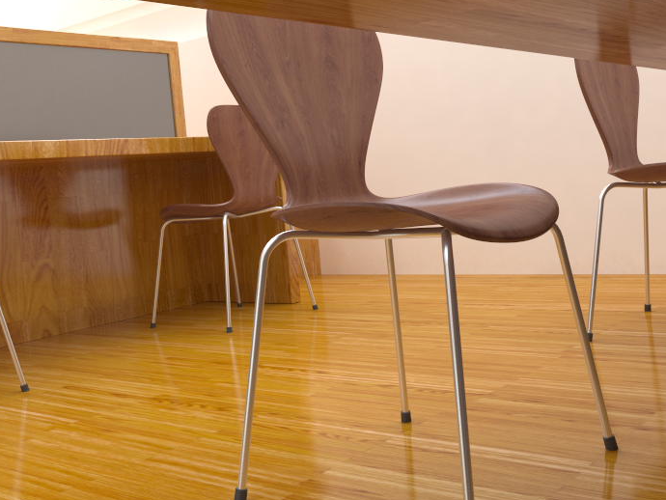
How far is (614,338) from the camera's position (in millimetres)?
2027

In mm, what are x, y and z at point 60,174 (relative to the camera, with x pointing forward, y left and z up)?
(2848, 915, 254)

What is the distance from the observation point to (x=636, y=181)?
6.55 ft

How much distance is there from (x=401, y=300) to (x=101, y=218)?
3.54 feet

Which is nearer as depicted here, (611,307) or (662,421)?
(662,421)

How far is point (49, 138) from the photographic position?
9.41 feet

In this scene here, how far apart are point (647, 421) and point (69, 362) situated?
1.54 meters

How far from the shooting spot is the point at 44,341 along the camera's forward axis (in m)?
2.72

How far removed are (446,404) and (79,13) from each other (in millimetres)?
4047

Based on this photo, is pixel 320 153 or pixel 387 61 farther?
pixel 387 61

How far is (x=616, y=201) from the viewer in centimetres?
308

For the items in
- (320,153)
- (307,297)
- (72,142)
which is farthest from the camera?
(307,297)

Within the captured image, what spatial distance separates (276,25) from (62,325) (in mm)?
1889

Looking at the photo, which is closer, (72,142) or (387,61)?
(72,142)

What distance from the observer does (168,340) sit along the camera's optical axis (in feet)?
8.33

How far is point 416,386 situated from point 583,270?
1.65 metres

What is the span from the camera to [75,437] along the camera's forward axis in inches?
61.8

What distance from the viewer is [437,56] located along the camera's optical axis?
345 centimetres

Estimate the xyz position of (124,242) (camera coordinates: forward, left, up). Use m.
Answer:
(3.05, 0.75, 0.03)

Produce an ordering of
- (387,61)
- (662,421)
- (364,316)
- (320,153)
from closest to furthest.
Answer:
(320,153) < (662,421) < (364,316) < (387,61)

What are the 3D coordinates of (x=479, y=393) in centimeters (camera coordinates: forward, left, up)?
(164, -28, -27)

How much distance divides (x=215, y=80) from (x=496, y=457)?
330 cm

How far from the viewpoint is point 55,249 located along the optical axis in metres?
2.83
